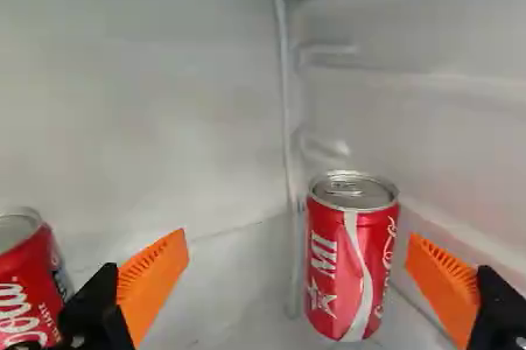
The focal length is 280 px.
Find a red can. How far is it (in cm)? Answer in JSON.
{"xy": [352, 205], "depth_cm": 15.6}
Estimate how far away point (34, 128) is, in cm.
22.1
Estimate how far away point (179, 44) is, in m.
0.25
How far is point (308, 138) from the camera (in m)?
0.30
